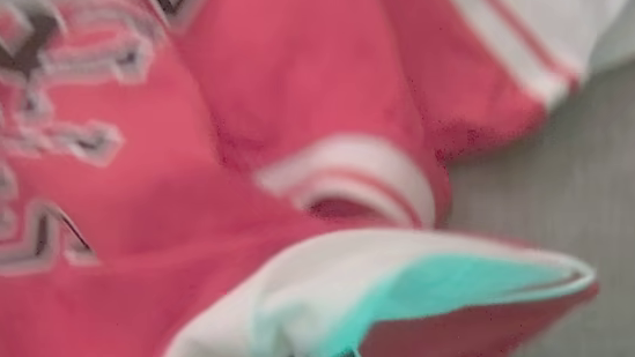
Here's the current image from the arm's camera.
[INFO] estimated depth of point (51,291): 7.2 inches
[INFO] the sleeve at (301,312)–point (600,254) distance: 4.4 inches
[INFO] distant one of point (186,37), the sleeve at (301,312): point (186,37)
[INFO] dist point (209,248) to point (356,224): 1.6 inches
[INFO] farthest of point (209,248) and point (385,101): point (385,101)
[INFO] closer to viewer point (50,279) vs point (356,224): point (356,224)
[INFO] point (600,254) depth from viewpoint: 6.5 inches
